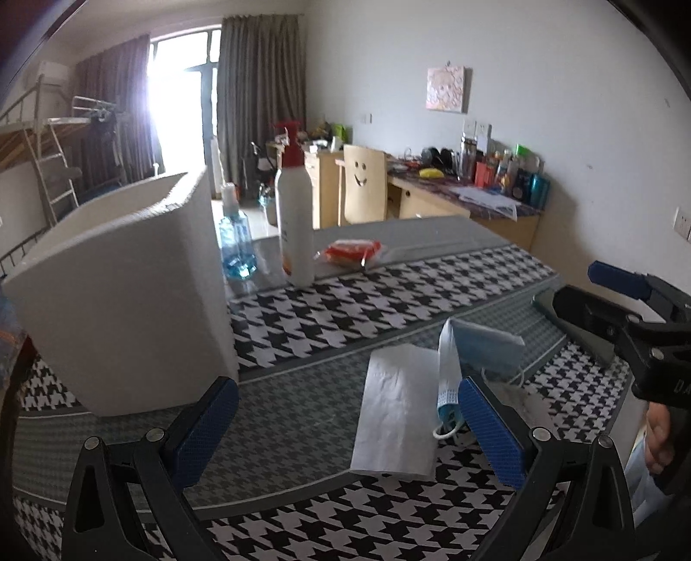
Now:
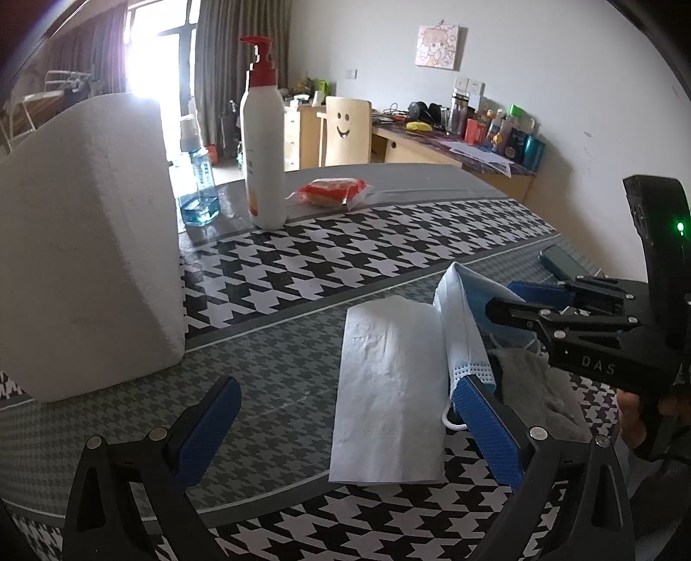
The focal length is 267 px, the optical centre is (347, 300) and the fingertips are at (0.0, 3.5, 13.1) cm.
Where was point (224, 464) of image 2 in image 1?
[269, 465]
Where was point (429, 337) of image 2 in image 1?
[430, 373]
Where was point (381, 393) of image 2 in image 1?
[391, 412]
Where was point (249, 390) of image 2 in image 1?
[289, 413]
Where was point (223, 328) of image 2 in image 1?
[268, 367]
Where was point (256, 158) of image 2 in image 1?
[290, 228]
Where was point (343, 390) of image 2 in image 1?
[364, 410]
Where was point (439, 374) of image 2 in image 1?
[432, 401]
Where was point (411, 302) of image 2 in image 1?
[416, 348]
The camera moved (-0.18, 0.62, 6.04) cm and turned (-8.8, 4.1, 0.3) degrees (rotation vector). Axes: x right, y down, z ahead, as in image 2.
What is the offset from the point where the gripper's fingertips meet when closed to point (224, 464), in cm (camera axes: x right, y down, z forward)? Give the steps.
In image 1: (269, 465)
Lens distortion: noticeable, but triangulation still works here
Without the rotation = (269, 465) rotated by (8.8, -4.1, -0.3) degrees = (255, 416)
Disparity in y = 416 - 464 = -48 px
Pixels from centre = 416 - 300 = 116 px
Depth = (focal length × move down - pixels from centre × move ahead) / disparity = (267 × 0.62 - 116 × 6.04) / (-48) = (165.54 - 700.64) / (-48) = -535.1 / (-48) = 11.1 cm
Right of the camera ≈ -6.5 cm
Down from the camera ≈ 8.7 cm
From the fingertips = (right, down, depth) - fingertips = (-6.5, 8.7, 11.1) - (0.0, 3.5, 13.1) = (-6.5, 5.2, -2.0) cm
Between the fingers? no
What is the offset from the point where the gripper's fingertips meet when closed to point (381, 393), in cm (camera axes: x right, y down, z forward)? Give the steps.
In image 1: (391, 412)
Lens distortion: too large to triangulate
Estimated depth ≈ 13.2 cm
Right of the camera ≈ 1.8 cm
Down from the camera ≈ 4.8 cm
From the fingertips = (right, down, depth) - fingertips = (1.8, 4.8, 13.2) - (0.0, 3.5, 13.1) = (1.8, 1.3, 0.1) cm
Between the fingers? maybe
